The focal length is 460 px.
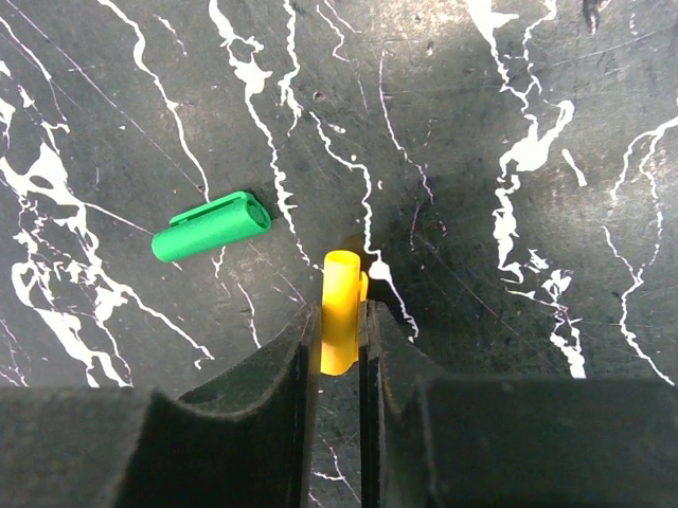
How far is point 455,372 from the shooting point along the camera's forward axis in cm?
15.2

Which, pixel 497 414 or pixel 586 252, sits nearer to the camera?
pixel 497 414

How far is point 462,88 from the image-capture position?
0.388ft

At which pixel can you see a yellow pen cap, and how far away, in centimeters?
(341, 294), 14.0 centimeters

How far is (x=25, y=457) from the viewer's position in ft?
0.10

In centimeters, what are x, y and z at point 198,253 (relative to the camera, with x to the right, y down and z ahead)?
(-4.6, 0.0, 15.5)

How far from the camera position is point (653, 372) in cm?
13.2

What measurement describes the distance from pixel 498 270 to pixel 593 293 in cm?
2.8

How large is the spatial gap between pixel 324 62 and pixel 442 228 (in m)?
0.06

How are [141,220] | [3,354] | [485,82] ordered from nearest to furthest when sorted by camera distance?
1. [485,82]
2. [141,220]
3. [3,354]

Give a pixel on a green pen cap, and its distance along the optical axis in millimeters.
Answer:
[211,225], 145 millimeters

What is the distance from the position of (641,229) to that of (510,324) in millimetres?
46

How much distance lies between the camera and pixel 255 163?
0.471ft

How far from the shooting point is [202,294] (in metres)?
0.17

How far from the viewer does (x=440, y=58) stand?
117mm

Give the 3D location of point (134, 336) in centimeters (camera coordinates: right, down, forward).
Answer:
(-8.2, 3.3, 18.8)

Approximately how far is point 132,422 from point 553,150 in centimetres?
11.7

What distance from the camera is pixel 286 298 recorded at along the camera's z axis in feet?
0.53

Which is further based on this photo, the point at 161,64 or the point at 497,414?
the point at 161,64
